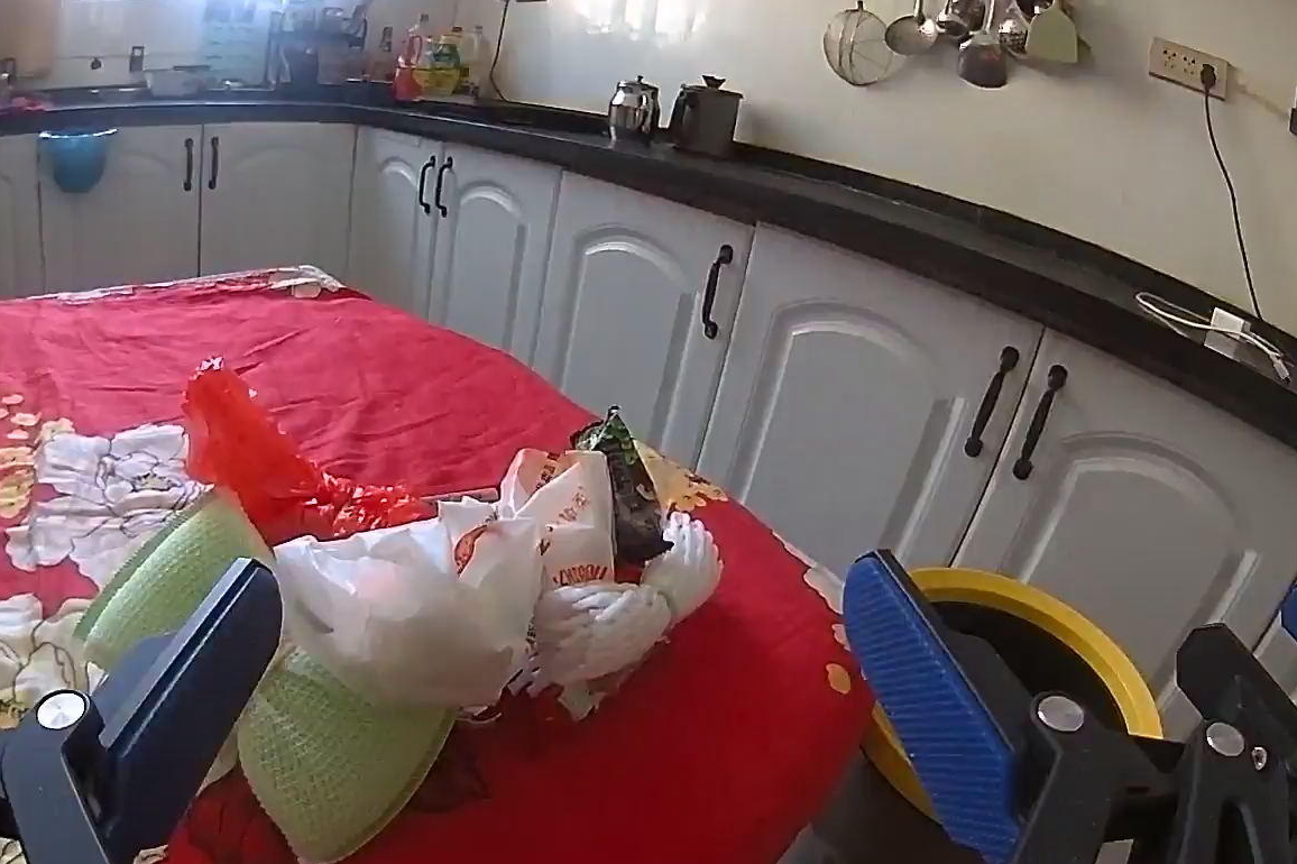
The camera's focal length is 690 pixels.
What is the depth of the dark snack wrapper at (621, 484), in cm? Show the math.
Real span: about 7.0 cm
Endpoints: (598, 421), (649, 561)
Apparent span = sqrt((649 - 598)^2 + (561 - 421)^2) = 149 px
Distance = focal length * real span / apparent span = 690 * 7.0 / 149 = 32.4 cm
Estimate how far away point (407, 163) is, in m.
1.514
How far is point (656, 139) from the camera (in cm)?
141.8
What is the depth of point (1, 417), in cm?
36.0
